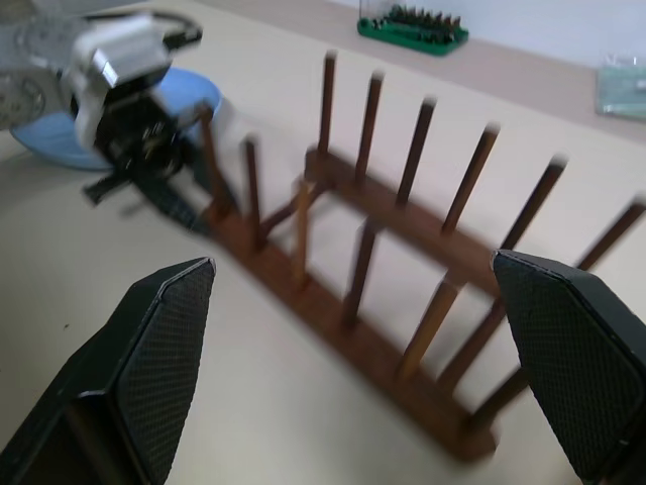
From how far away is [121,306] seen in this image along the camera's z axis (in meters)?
0.070

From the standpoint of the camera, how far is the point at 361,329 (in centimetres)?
22.3

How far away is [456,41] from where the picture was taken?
0.622m

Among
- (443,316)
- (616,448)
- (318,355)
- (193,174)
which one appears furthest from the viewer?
(193,174)

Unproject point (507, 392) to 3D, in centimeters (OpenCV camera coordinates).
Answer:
(7.6, 6.2, 16.1)

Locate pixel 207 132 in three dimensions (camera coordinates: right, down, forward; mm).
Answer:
(-71, -69, 250)

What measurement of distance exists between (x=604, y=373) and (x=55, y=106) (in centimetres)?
34.9

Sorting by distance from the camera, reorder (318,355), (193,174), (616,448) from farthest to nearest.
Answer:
(193,174), (318,355), (616,448)

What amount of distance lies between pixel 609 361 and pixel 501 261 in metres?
0.041

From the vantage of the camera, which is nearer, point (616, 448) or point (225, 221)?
point (616, 448)

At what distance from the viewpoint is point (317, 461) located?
186 millimetres

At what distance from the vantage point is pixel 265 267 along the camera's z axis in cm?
25.8

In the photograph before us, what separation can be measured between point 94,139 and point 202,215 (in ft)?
0.307

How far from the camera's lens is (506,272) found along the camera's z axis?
0.098 meters

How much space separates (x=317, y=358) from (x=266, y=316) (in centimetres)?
4.2

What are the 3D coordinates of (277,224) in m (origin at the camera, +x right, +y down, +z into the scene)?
(-0.031, -0.012, 0.294)

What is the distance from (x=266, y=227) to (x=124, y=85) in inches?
5.03

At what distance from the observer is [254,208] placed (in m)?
0.250

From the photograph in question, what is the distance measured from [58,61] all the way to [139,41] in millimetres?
74

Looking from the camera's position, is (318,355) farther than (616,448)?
Yes

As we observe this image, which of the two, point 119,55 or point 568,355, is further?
point 119,55

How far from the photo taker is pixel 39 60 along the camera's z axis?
0.263 m

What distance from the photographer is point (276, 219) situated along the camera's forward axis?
29.2 cm
